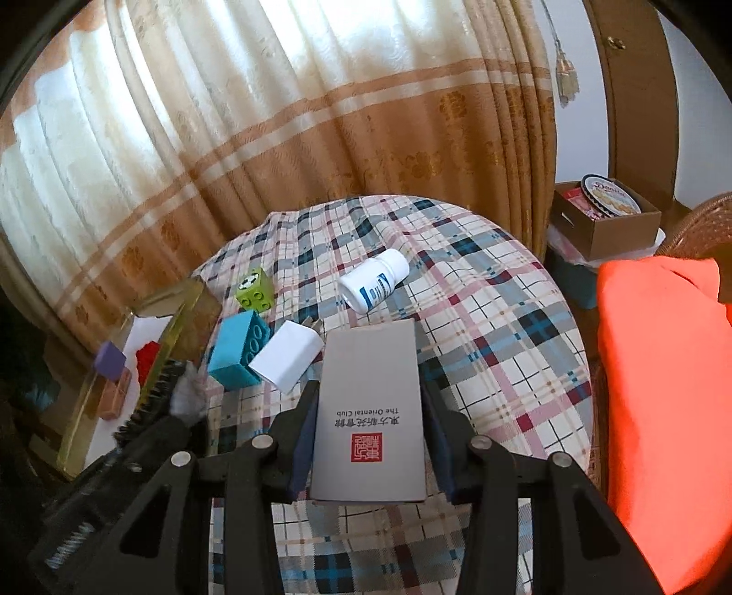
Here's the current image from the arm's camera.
Is the white adapter near (288, 357) nearer to the point the photo was taken from than the grey box near (371, 412)?
[a] Yes
[b] No
-> [b]
Work out how far the spot at (498, 114) is from the camera's viewpoint.
[a] 11.3 inches
[b] 6.7 inches
[c] 19.2 inches
-> [c]
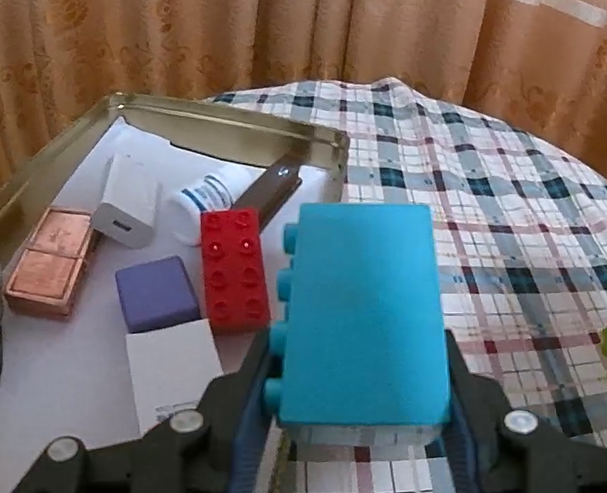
Is the white card near (173, 378) nearer to the point the photo was taken from than the white charger near (128, 213)?
[a] No
[b] Yes
-> [b]
Work out how far the copper-coloured compact near (51, 262) is from the camera's viewpoint.
[a] 4.6 inches
[b] 8.3 inches
-> [b]
